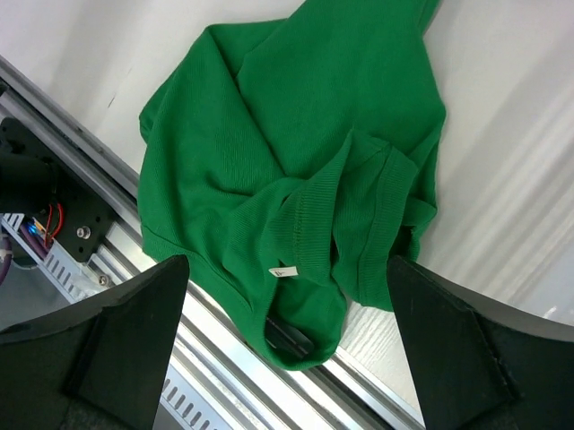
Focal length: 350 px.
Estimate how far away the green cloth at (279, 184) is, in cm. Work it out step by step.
Physical size: about 24.4 cm
Opposite edges: (140, 184), (434, 184)
Size in the image = 434 - 140 = 294 px
Distance = focal length * physical size / size in the image = 350 * 24.4 / 294 = 29.0 cm
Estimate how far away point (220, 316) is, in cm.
32.7
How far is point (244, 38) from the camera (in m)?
0.300
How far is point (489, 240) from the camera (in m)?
0.253
